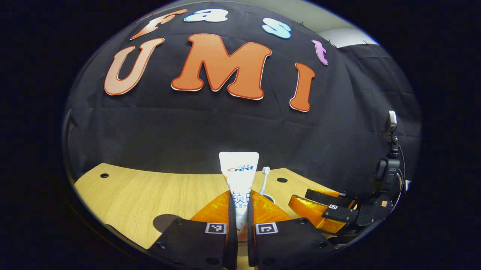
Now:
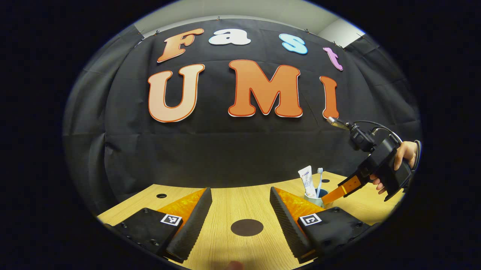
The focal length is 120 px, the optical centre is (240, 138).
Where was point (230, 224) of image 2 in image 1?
[154, 217]
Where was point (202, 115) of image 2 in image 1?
[146, 88]
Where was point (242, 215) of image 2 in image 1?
[170, 208]
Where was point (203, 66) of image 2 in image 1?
[162, 39]
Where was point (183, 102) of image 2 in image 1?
[131, 74]
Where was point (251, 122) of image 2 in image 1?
[197, 99]
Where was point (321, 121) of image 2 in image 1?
[287, 110]
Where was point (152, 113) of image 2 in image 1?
[105, 86]
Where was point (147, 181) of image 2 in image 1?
[95, 159]
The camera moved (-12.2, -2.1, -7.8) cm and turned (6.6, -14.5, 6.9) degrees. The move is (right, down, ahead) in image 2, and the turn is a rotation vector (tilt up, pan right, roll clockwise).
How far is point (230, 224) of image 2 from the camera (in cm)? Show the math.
Match in image 1: (154, 217)
Lens distortion: too large to triangulate
Depth by eye ≈ 30.5 cm
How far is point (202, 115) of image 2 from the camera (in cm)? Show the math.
Match in image 1: (146, 88)
Lens distortion: too large to triangulate
Depth by eye ≈ 48.2 cm
